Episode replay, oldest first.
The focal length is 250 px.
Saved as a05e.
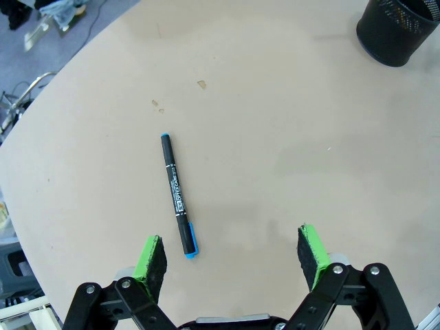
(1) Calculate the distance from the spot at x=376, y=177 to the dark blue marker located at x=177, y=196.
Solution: 21.0 cm.
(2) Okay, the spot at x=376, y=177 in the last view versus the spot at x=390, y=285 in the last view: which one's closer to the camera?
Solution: The spot at x=390, y=285 in the last view.
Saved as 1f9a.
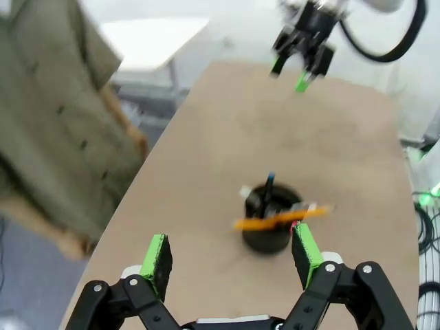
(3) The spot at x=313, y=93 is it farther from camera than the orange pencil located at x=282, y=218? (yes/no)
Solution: Yes.
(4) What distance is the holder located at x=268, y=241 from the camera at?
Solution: 33.4 cm.
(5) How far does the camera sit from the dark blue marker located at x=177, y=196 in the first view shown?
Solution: 24.8 cm.
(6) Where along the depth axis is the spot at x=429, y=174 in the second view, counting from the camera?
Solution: 56.5 cm.
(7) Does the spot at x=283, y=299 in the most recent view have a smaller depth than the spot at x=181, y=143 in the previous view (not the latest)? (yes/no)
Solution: No.
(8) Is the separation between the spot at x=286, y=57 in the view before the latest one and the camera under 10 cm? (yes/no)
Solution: No.
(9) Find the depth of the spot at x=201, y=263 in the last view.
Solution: 37.4 cm.
